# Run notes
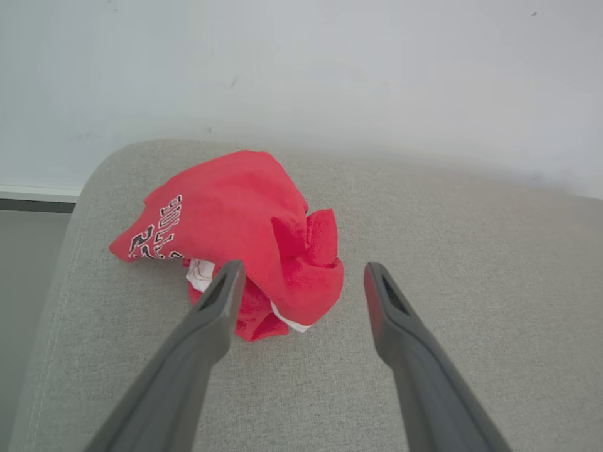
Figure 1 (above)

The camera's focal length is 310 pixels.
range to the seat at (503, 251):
35.0cm
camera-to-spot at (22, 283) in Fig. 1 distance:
54.0cm
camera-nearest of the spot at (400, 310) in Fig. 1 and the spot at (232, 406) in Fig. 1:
the spot at (400, 310) in Fig. 1
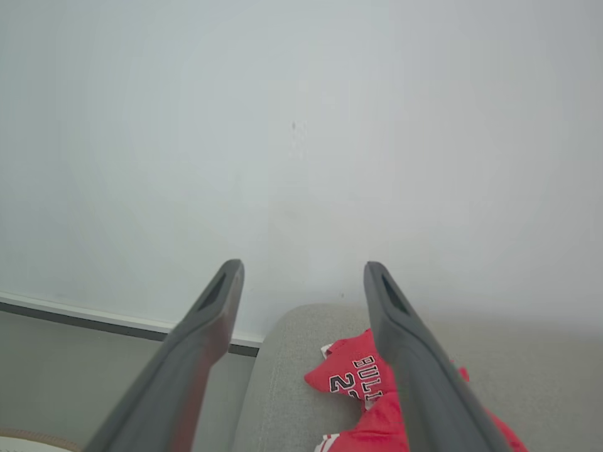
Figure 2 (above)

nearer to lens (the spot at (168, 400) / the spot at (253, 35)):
the spot at (168, 400)
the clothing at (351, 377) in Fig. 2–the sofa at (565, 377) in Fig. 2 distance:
35.7cm
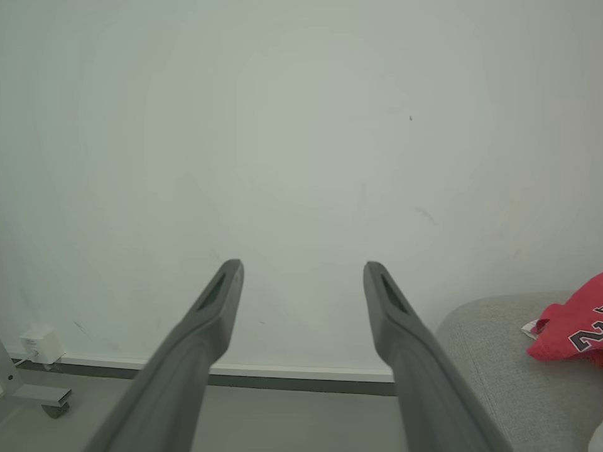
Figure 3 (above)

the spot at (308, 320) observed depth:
66.9cm
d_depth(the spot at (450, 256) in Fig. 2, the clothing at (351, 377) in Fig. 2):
26.8cm
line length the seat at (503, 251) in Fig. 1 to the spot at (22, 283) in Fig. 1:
77.7cm
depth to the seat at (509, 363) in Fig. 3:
30.9cm
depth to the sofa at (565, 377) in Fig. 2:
41.4cm
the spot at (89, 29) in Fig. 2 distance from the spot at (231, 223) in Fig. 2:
36.4cm
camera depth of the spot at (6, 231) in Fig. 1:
58.6cm
